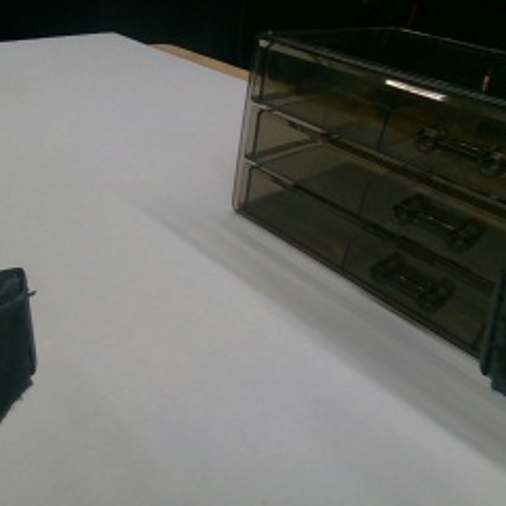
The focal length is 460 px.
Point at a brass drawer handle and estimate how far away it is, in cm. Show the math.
Location: (460, 230)
Edges: (398, 202), (476, 240)
Size in pixels = sqrt((476 - 398)^2 + (240 - 202)^2) = 87 px
Physical size: about 3.4 cm
Depth = focal length * physical size / size in pixels = 460 * 3.4 / 87 = 18.0 cm
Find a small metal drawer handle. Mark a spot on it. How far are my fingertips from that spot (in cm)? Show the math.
Where the fingertips would meet: at (252, 288), depth: about 11.2 cm
Small metal drawer handle: at (429, 289), depth: about 20.8 cm
Forward = object depth - fingertip depth = 20.8 - 11.2 = 9.6 cm
Right of the fingertips: about 8.9 cm
Down from the fingertips: about 0.8 cm
Total distance = sqrt(forward^2 + right^2 + down^2) = sqrt(9.6^2 + 8.9^2 + 0.8^2) = 13.1 cm
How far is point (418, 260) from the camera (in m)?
0.207
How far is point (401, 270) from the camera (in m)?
0.215
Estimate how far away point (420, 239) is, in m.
0.202
